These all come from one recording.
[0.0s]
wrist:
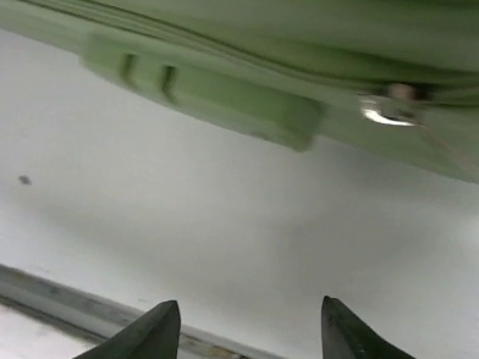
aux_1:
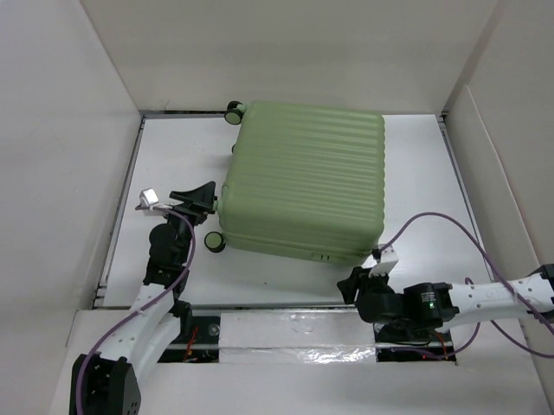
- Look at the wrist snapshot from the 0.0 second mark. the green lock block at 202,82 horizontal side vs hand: Left
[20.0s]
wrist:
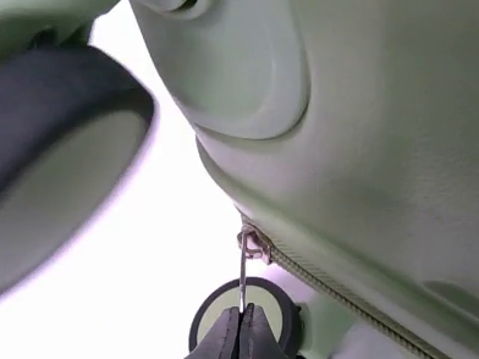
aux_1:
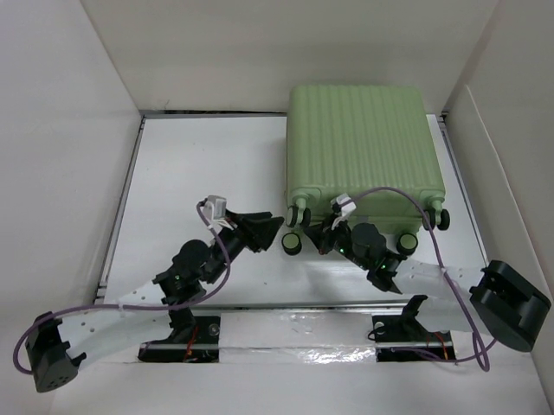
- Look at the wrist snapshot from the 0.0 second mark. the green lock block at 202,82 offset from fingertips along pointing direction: 5 cm
